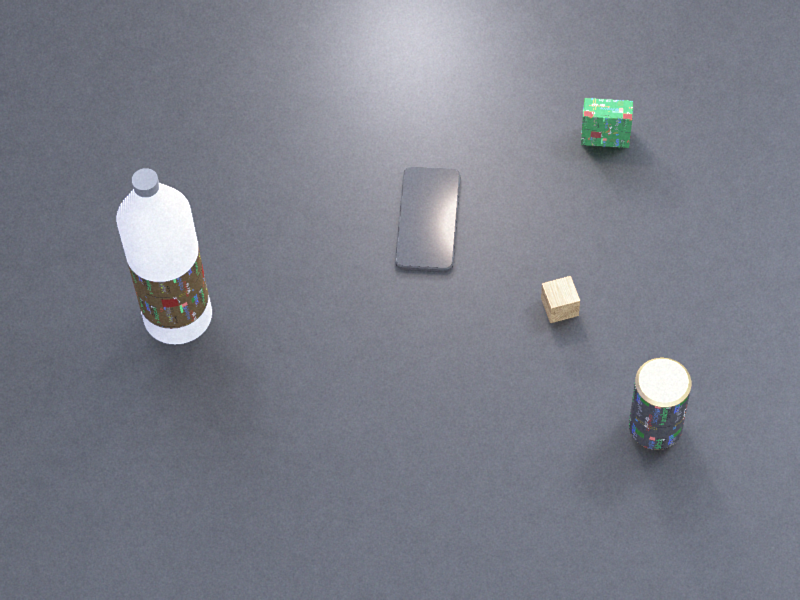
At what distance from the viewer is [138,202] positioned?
2.378 m

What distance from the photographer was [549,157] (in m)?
2.735

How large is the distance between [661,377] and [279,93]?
708mm

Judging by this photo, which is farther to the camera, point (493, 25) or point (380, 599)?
point (493, 25)

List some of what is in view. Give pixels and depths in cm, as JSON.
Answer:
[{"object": "box", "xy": [607, 122], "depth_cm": 269.3}, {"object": "can", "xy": [659, 403], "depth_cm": 241.1}]

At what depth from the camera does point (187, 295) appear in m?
2.520

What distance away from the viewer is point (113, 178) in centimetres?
273.8

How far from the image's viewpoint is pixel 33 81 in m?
2.822

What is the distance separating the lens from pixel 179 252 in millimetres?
2436

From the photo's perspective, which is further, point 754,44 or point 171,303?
point 754,44

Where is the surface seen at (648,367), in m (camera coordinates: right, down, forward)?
(0.294, 0.080, 2.433)

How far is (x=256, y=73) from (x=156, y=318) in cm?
43.7

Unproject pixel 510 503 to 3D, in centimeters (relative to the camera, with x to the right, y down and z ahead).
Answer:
(13.3, 24.6, 248.3)

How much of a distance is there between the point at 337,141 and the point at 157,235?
1.419ft

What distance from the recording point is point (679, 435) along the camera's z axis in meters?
2.506

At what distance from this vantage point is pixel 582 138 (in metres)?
2.730

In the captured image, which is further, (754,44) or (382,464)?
(754,44)

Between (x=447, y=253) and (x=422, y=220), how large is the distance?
6.0cm
